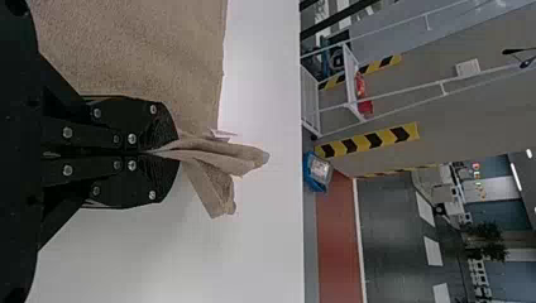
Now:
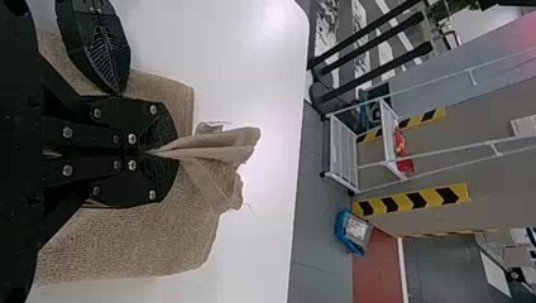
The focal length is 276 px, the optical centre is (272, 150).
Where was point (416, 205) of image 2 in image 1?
[373, 144]
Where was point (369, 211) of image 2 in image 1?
[331, 153]
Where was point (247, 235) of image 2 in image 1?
[268, 121]
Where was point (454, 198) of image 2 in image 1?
[405, 136]
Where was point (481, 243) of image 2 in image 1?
[416, 183]
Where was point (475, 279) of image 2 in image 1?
[410, 213]
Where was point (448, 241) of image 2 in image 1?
[391, 181]
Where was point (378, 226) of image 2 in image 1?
[337, 168]
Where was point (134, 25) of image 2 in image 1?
out of view
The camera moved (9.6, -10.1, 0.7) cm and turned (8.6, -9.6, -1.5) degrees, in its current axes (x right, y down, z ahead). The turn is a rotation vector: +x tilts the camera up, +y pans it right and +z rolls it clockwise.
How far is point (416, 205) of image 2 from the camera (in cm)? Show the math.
Match in image 1: (373, 144)
Lens distortion: small
With the camera's turn undone = (373, 144) rotated by (-8.6, 9.6, 1.5) degrees = (430, 190)
Disparity in y = 190 - 205 = -15 px
Pixels from centre = 190 - 150 = 40 px
Depth = (focal length * move down - pixels from centre * move ahead) / disparity = (276 * (-10.1) - 40 * 0.7) / (-15) = (-2787.6 - 28) / (-15) = -2815.6 / (-15) = 187.7 cm
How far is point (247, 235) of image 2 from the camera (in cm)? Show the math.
Match in image 1: (268, 121)
Lens distortion: small
With the camera's turn undone = (268, 121) rotated by (-8.6, 9.6, 1.5) degrees = (315, 163)
Disparity in y = 163 - 235 = -72 px
Pixels from centre = 163 - 150 = 13 px
Depth = (focal length * move down - pixels from centre * move ahead) / disparity = (276 * (-10.1) - 13 * 0.7) / (-72) = (-2787.6 - 9.1) / (-72) = -2796.7 / (-72) = 38.8 cm
